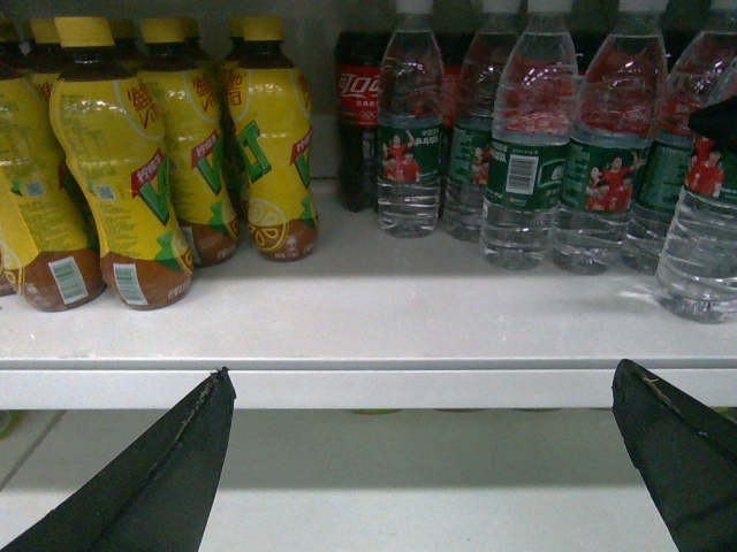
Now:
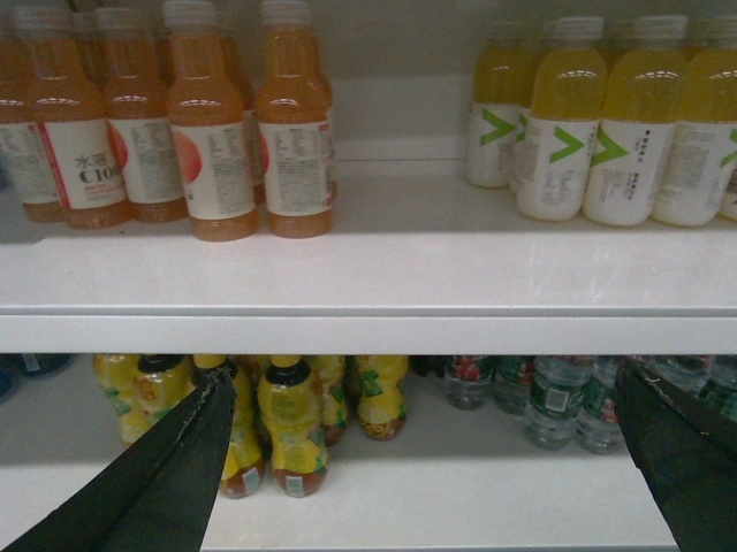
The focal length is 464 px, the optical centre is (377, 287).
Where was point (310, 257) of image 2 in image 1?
out of view
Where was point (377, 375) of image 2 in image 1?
[258, 132]
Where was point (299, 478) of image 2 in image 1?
[132, 268]
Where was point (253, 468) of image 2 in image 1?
[69, 259]
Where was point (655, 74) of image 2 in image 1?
out of view
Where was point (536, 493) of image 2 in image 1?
[491, 311]
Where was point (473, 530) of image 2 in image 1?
[391, 345]
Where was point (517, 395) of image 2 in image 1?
[474, 207]
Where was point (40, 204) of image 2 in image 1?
out of view
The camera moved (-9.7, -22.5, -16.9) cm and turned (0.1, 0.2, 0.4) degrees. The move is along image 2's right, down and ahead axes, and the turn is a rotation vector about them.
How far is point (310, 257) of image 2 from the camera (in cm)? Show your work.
Same point in image 1: out of view, so can't triangulate
Estimated depth ≈ 40.9 cm
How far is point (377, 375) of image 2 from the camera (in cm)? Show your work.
Same point in image 1: (258, 132)
Lens distortion: small
Corrected for the turn = (258, 132) rotated by (-0.1, -0.2, -0.4) degrees = (255, 134)
Shift in y = 134 − 375 = -241 px
Pixels from centre = 134 − 287 = -153 px
Depth = (focal length × move down − pixels from centre × move ahead) / shift = (464 × (-22.5) − (-153) × (-16.9)) / (-241) = (-10440 − 2585.7) / (-241) = -13025.7 / (-241) = 54.0 cm
